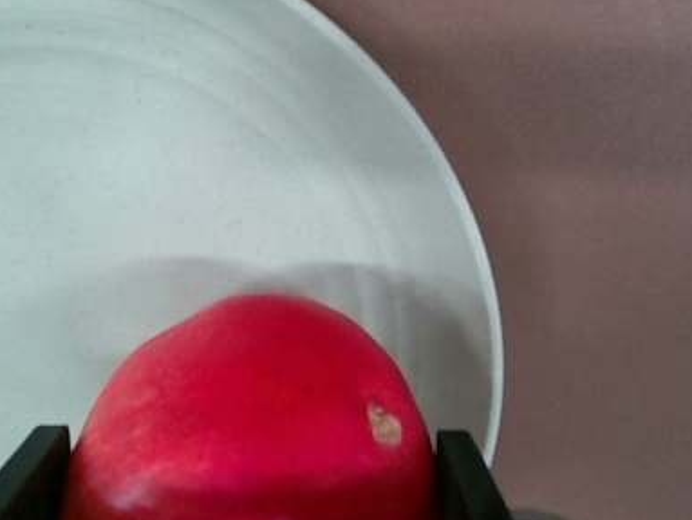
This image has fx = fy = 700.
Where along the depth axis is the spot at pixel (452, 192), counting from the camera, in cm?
15.8 cm.

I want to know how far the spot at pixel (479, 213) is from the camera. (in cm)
18.0 cm.

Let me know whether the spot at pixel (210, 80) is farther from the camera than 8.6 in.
No.

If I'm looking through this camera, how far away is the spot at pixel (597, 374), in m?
0.197 m.

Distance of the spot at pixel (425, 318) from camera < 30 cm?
Yes.

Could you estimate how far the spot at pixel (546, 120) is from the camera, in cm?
17.2 cm.

